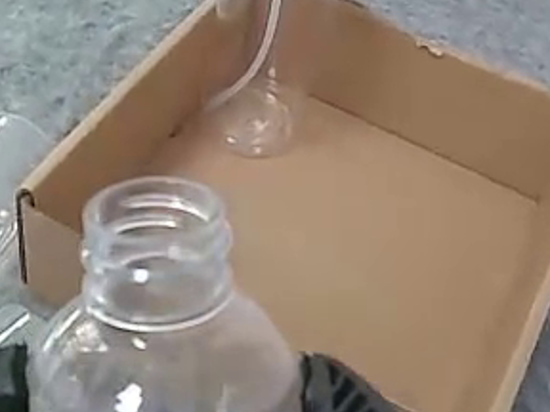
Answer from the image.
[request] camera to the spot at pixel (x=369, y=391) distance pls
[reply] Roughly 118 millimetres.
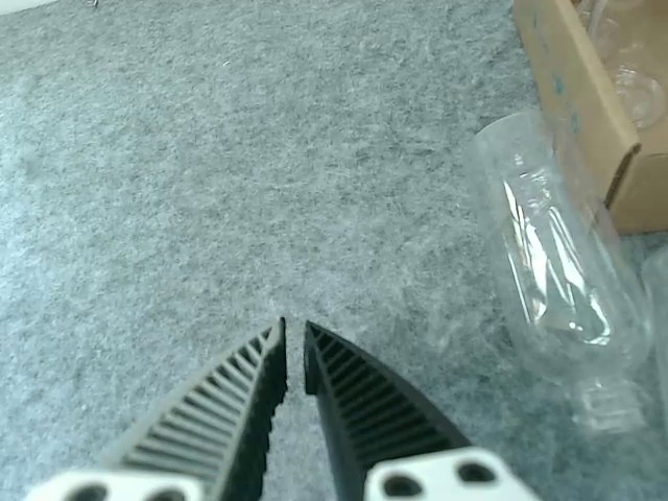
[request] camera to the spot at pixel (x=100, y=283) distance pls
[reply] Roughly 240 millimetres.
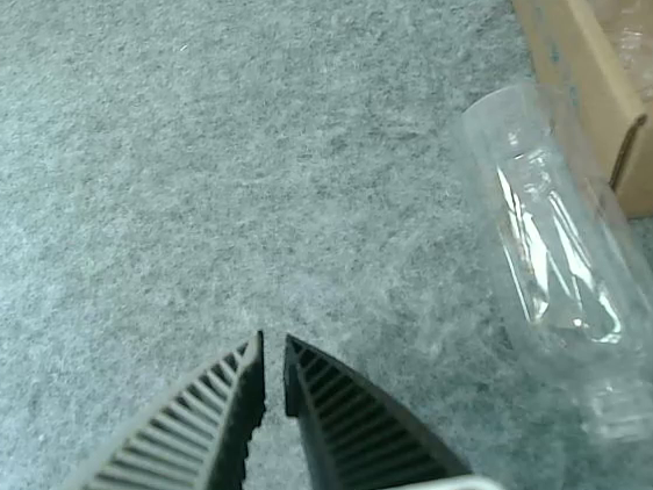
[request] camera to the spot at pixel (x=457, y=49) distance pls
[reply] Roughly 255 millimetres.
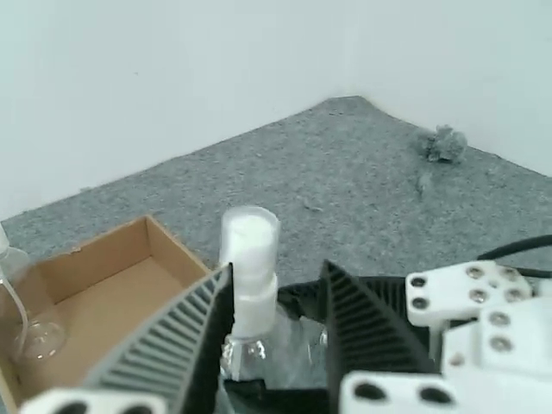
[request] camera to the spot at pixel (x=159, y=232) distance pls
[reply] Roughly 370 millimetres.
